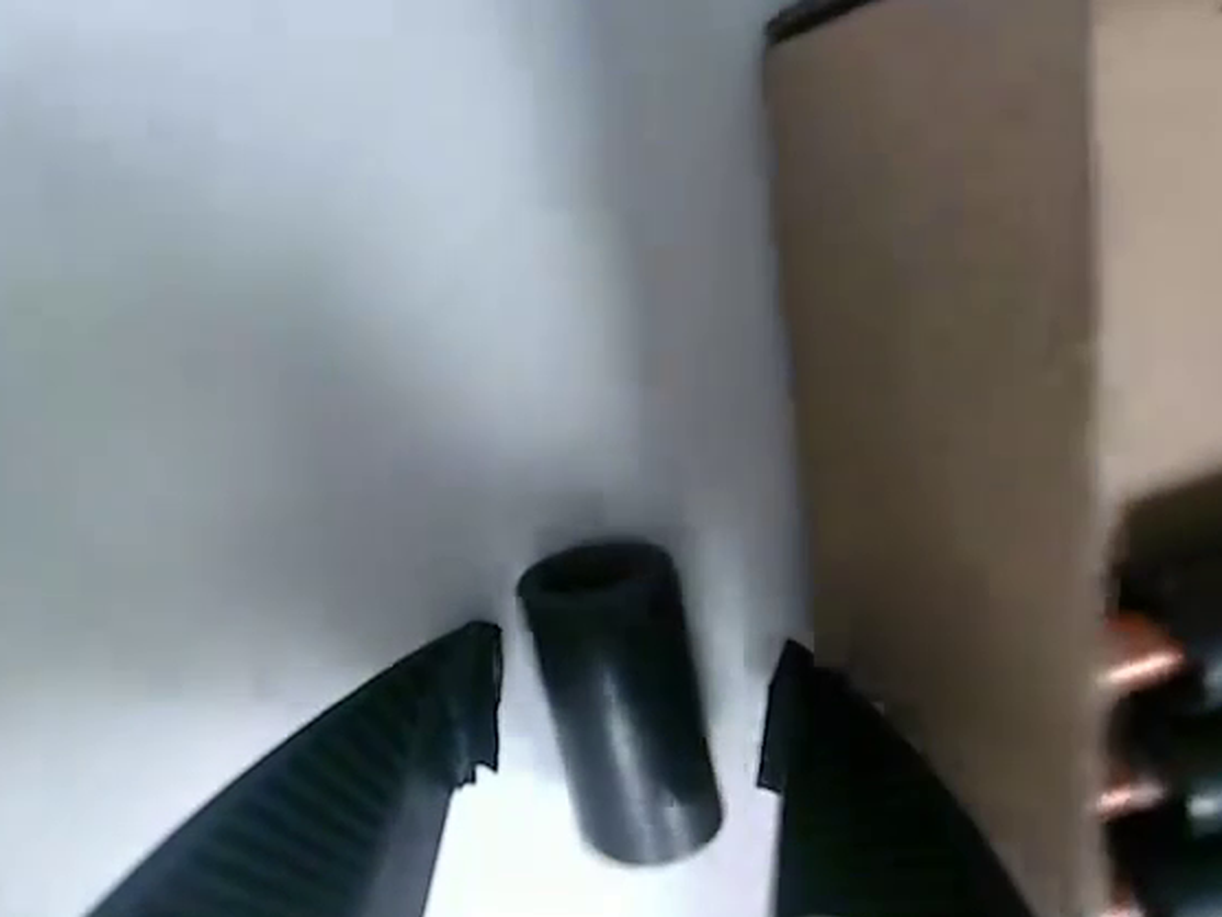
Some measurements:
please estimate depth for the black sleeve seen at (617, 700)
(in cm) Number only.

12

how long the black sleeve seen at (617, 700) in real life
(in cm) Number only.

4

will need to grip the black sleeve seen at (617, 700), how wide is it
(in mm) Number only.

20

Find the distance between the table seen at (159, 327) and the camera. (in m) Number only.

0.11

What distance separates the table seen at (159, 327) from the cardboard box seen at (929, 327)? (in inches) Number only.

3

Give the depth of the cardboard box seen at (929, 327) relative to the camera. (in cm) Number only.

9

